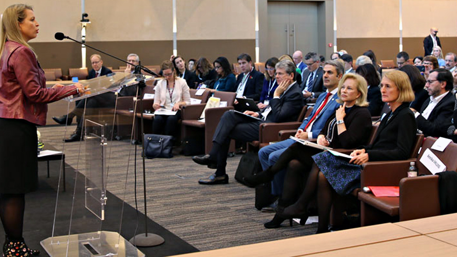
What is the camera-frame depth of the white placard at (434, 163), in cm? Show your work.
Edge pixels: (425, 150), (445, 171)
Actual span across the view ≈ 19.2 cm
Apparent span = √((445 - 425)² + (171 - 150)²) = 29 px
Focal length ≈ 570 px
Depth = focal length · actual span / apparent span = 570 · 19.2 / 29 = 377.4 cm
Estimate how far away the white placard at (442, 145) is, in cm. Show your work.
Edge pixels: (430, 148), (452, 140)
Actual span across the view ≈ 15.2 cm
Apparent span = √((452 - 430)² + (148 - 140)²) = 23 px
Depth = focal length · actual span / apparent span = 570 · 15.2 / 23 = 376.7 cm
